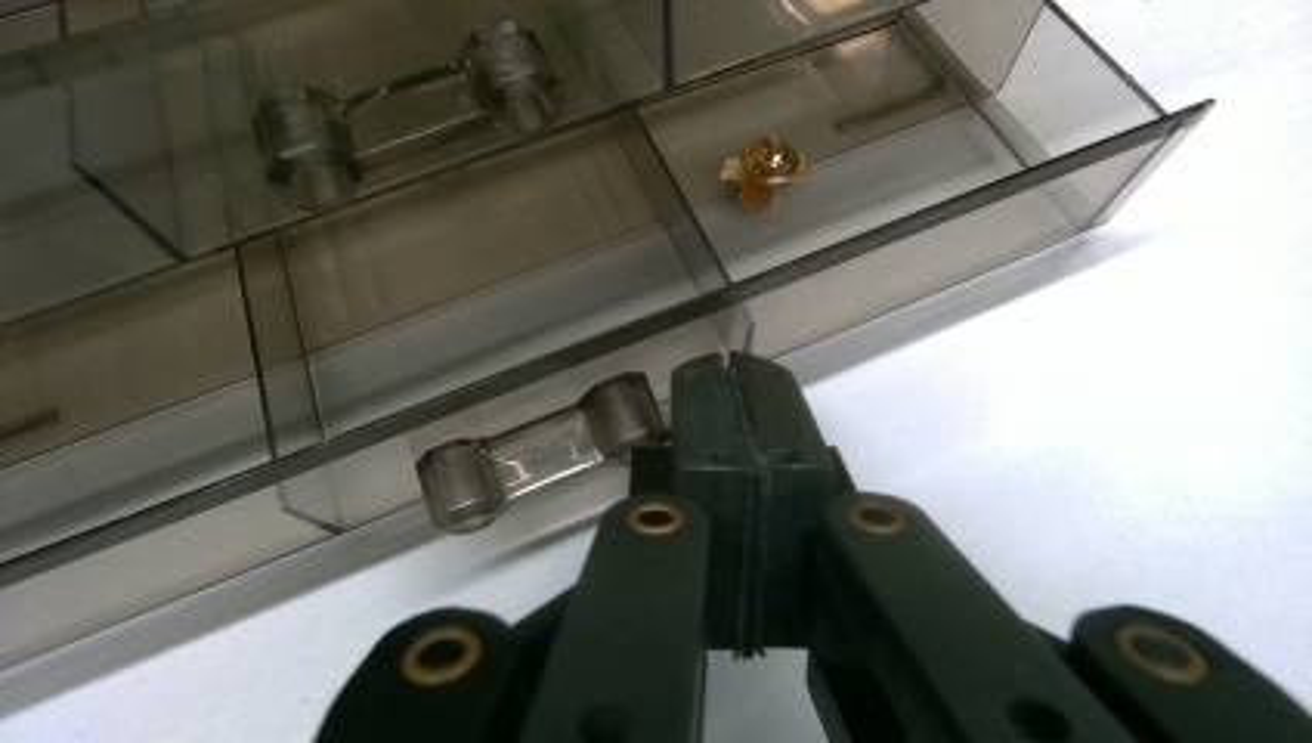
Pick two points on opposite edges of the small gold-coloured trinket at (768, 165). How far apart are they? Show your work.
Actual span ~ 1.6 cm
Edges: (733, 195), (790, 147)
Span in pixels = sqrt((790 - 733)**2 + (195 - 147)**2) = 75 px
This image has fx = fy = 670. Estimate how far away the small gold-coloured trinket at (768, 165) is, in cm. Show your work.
Depth = focal length * actual span / span in pixels = 670 * 1.6 / 75 = 14.3 cm
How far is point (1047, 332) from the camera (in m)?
0.123
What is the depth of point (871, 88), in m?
0.147
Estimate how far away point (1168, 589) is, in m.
0.104
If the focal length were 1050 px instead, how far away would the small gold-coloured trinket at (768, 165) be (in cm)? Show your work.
Depth = focal length * actual span / span in pixels = 1050 * 1.6 / 75 = 22.4 cm
